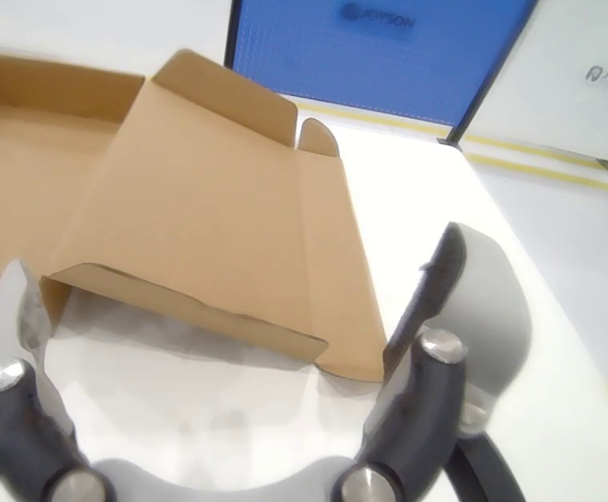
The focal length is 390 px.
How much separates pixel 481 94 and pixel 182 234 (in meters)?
2.662

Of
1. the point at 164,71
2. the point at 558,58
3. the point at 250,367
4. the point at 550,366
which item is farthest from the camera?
the point at 558,58

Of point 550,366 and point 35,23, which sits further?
point 35,23

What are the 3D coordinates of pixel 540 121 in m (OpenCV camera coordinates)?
(1.514, -0.835, 2.693)

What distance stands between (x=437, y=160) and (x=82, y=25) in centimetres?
228.1

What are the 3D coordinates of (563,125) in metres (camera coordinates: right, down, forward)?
(1.681, -0.817, 2.729)

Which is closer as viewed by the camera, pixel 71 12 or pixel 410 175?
pixel 410 175

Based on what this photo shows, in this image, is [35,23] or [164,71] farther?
[35,23]

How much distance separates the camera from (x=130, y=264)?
25.1 centimetres

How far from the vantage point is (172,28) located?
2.015 metres

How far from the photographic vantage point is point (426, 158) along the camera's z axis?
0.601m

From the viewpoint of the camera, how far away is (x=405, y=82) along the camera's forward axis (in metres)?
2.398

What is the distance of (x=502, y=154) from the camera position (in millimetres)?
2776

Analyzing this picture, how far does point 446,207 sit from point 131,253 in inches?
15.96

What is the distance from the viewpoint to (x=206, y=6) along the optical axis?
6.424ft

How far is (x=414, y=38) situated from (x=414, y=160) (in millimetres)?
1981

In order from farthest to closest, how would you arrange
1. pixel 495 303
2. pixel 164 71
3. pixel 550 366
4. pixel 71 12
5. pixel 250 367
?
pixel 71 12 → pixel 164 71 → pixel 550 366 → pixel 250 367 → pixel 495 303

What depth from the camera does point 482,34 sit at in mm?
2241

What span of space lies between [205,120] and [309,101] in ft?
7.014

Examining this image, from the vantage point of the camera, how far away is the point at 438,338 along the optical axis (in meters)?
0.081

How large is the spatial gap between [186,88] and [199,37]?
196.9 centimetres

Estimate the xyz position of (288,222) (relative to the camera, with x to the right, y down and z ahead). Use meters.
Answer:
(-0.018, -0.027, 0.389)

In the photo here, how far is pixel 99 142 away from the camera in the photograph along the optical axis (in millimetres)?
424
